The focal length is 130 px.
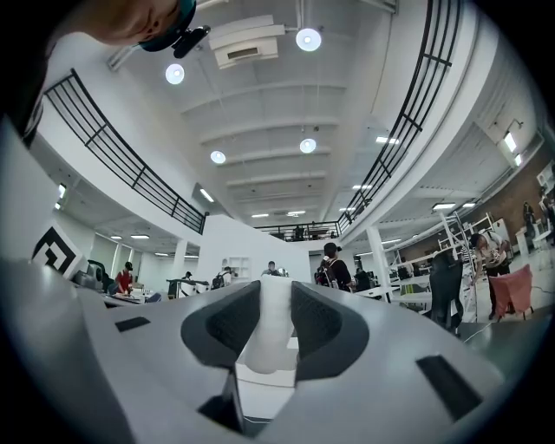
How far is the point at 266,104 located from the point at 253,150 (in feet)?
6.61

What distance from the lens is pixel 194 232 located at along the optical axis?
4337mm

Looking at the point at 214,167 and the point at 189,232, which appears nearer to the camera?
the point at 189,232

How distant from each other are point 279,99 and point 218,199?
509.4 centimetres

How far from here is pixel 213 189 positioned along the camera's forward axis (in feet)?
19.12

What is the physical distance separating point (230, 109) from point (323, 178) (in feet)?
17.42

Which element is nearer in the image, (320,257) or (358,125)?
(358,125)

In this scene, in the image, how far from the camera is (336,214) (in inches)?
355.50

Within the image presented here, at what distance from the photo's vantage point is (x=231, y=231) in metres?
4.62

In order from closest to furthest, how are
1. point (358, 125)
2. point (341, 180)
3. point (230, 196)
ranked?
point (358, 125) → point (341, 180) → point (230, 196)

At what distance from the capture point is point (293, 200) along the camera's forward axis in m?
8.26

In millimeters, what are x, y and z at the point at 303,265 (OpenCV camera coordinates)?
(774, 1432, 3943)

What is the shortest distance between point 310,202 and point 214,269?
671.9 centimetres

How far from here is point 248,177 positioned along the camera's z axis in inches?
258.55

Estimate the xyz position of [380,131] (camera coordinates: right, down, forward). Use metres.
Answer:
(4.288, -3.732, 4.075)

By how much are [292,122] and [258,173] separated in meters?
2.96

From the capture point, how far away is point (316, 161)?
19.380 ft

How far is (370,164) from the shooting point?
555.7cm

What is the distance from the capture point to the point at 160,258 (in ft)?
21.57

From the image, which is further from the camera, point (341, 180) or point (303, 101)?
point (341, 180)

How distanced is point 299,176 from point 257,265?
15.703ft

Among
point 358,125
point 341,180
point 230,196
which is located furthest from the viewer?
point 230,196

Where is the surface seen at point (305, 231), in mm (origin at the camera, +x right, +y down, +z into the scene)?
(1336, 585, 6313)
